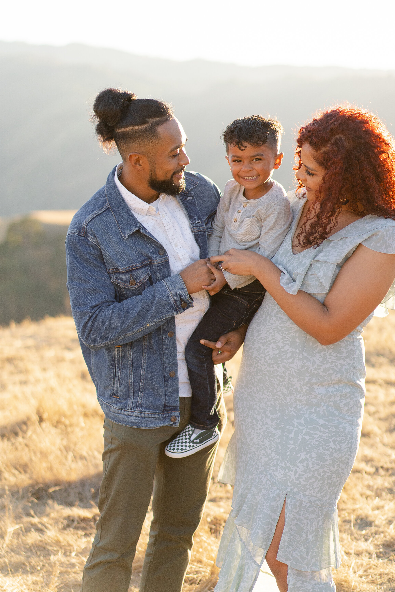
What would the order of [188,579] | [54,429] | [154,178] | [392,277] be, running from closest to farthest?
[392,277] < [154,178] < [188,579] < [54,429]

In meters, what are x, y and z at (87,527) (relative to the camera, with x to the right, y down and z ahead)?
(-0.77, 1.63, 4.13)

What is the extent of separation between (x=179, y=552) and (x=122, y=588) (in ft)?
1.11

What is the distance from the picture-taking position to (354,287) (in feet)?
6.94

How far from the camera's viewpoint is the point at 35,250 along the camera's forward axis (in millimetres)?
29970

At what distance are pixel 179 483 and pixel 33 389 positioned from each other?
175 inches

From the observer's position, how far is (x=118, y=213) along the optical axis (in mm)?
2459

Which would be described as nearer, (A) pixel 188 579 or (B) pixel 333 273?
(B) pixel 333 273

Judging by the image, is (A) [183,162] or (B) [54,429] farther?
(B) [54,429]

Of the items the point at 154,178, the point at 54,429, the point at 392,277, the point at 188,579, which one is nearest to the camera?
the point at 392,277

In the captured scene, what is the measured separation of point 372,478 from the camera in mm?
4526

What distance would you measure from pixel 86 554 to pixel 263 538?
6.25ft

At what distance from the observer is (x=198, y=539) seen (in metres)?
3.65

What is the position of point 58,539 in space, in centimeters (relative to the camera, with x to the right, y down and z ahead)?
(-91, 160, 386)

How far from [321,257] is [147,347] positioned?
84 centimetres

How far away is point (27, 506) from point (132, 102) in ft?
10.4

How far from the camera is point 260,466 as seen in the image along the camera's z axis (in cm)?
236

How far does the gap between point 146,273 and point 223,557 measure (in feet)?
4.36

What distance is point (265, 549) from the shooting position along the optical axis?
230 centimetres

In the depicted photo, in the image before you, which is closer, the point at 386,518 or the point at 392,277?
the point at 392,277

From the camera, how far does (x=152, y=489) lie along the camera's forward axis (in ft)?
8.49

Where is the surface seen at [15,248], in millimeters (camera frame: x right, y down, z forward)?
(-9401, -2484, 29682)

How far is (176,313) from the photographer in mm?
2385
